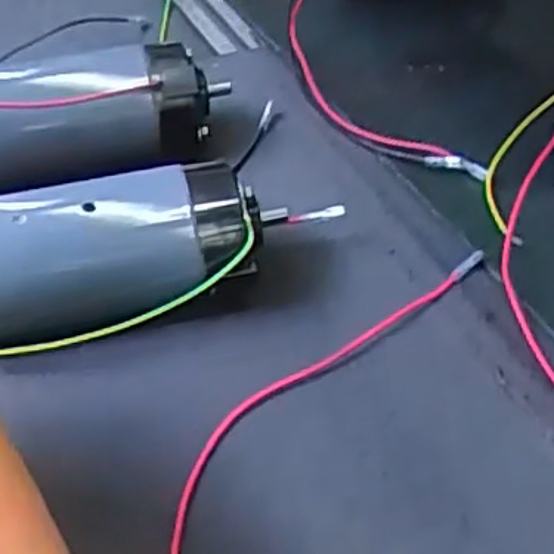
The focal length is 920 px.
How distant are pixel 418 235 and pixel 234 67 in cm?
24.1

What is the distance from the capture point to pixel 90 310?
480 mm

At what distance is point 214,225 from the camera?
1.597 feet

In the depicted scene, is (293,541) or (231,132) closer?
(293,541)

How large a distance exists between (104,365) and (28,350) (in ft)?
0.14

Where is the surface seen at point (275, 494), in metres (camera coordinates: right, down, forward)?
(-0.001, 0.096, 0.416)

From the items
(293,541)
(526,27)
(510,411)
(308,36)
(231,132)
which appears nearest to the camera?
(293,541)

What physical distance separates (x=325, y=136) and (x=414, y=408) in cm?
24.7

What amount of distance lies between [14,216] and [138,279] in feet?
0.23

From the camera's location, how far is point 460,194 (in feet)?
1.91

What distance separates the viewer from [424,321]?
1.637 ft

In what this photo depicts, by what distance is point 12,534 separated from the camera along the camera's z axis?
274 mm

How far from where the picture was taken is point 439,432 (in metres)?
0.44

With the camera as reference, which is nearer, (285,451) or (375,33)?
(285,451)

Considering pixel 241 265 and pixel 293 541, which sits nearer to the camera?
pixel 293 541

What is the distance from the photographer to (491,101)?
71.2 cm

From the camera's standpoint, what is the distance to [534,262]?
1.738 ft

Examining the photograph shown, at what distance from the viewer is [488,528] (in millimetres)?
404

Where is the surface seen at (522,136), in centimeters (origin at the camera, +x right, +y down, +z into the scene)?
(15.9, -9.1, 60.1)

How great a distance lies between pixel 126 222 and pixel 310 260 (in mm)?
118

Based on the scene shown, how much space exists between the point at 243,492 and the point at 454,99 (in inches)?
15.68

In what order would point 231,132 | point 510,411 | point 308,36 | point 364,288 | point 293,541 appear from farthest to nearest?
point 308,36 → point 231,132 → point 364,288 → point 510,411 → point 293,541

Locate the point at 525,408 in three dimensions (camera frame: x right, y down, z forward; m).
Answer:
(0.119, 0.063, 0.452)
